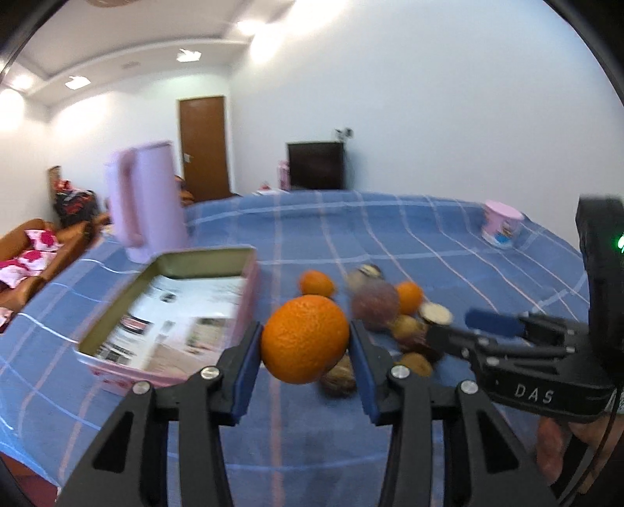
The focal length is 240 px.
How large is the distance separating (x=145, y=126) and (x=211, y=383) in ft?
14.828

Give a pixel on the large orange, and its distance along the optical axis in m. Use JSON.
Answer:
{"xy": [305, 338], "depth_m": 0.098}

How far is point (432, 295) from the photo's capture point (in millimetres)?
270

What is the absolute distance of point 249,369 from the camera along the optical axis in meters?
0.087

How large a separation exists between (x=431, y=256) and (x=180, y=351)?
389mm

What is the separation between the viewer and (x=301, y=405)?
0.155 m

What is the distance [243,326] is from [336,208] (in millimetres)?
353

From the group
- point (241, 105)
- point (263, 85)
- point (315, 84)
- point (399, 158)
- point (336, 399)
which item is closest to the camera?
point (336, 399)

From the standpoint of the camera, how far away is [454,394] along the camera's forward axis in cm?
6.4

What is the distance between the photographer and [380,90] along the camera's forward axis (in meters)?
1.225

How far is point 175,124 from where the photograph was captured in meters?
3.143

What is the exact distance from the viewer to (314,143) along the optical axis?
69.10 inches

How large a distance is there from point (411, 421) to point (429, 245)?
16.40 inches

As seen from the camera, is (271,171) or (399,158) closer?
(399,158)

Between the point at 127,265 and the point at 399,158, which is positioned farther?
the point at 399,158

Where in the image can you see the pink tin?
(249, 291)

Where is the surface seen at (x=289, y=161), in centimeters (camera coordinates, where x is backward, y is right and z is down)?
(-213.6, -15.5, -100.9)

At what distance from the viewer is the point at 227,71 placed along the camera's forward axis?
3180mm

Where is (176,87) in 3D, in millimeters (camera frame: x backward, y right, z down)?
(-2822, -2250, -3129)
